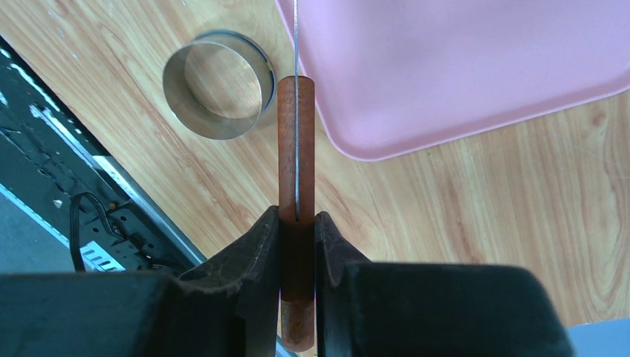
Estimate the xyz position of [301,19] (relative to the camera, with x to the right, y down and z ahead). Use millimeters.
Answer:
(-6, -104, 210)

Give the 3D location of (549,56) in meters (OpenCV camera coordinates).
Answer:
(0.158, -0.080, 0.210)

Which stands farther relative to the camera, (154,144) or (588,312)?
(588,312)

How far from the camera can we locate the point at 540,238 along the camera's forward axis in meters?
0.296

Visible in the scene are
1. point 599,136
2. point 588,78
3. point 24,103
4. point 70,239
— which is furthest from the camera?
point 70,239

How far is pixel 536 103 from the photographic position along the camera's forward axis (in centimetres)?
22.7

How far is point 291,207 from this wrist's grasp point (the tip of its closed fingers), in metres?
0.032

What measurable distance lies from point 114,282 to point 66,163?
0.330 meters

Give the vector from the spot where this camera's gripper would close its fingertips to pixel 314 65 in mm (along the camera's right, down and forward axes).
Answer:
(8, -97, 76)

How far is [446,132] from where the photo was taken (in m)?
0.243

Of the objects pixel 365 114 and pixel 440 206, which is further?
pixel 440 206

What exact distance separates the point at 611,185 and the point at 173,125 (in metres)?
0.363

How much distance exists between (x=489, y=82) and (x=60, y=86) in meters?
0.326

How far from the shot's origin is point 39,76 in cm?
24.7

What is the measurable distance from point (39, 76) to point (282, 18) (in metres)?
0.204

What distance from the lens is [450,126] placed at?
9.49 inches

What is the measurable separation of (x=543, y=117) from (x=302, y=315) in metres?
0.272

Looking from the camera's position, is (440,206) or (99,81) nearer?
(99,81)

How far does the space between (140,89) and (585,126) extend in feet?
1.112

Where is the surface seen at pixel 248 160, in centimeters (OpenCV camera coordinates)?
(-5.4, -1.4, 27.4)

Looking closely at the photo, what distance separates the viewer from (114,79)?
24.4 cm

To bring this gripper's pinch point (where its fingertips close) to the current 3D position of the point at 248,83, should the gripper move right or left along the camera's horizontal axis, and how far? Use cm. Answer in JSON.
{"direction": "left", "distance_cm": 4.1}

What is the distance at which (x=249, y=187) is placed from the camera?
0.950 feet

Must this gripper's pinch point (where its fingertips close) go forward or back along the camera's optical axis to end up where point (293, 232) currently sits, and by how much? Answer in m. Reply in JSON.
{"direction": "back", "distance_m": 0.032}

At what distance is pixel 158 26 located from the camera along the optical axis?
0.220m

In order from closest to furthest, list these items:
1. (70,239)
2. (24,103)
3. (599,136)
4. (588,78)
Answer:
1. (588,78)
2. (599,136)
3. (24,103)
4. (70,239)

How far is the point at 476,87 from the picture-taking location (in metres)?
0.224
